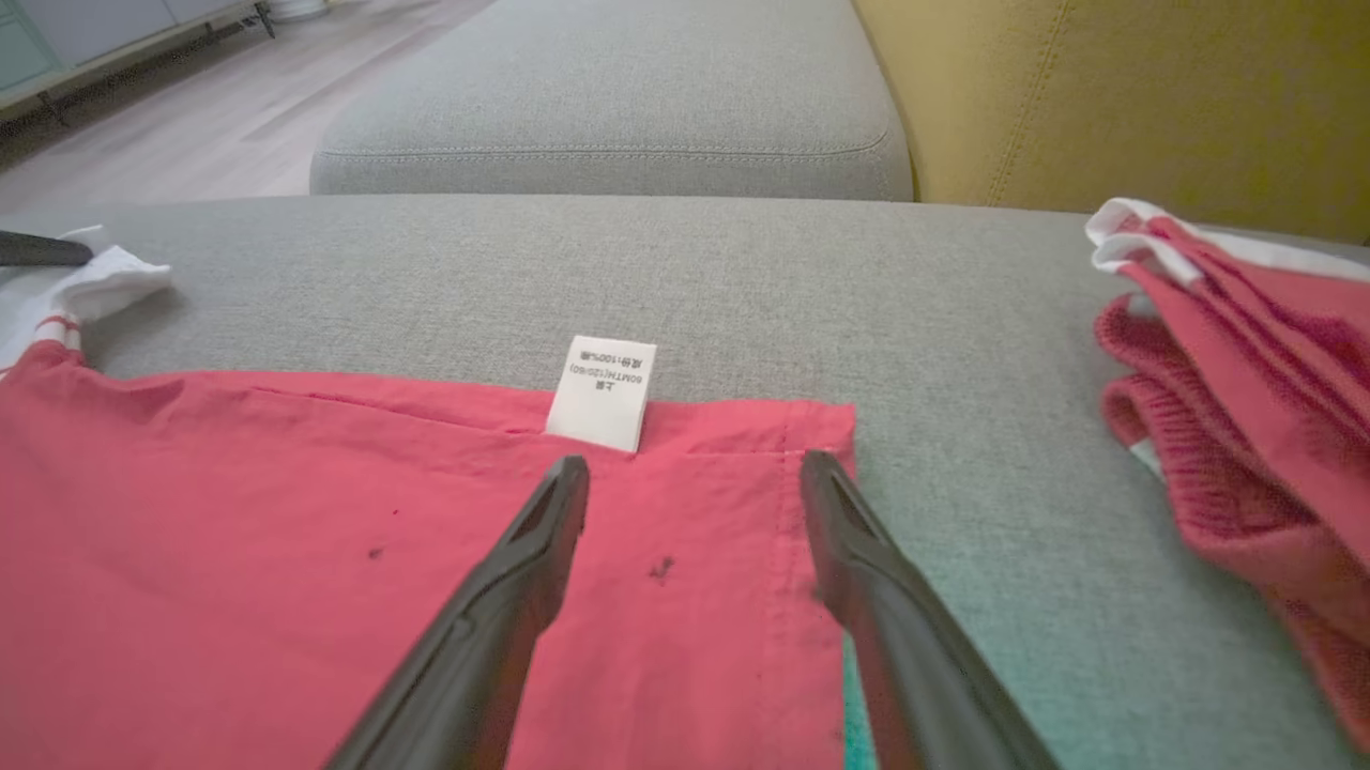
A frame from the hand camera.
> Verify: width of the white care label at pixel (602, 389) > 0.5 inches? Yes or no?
Yes.
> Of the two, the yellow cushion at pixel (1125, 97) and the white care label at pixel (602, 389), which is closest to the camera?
white care label
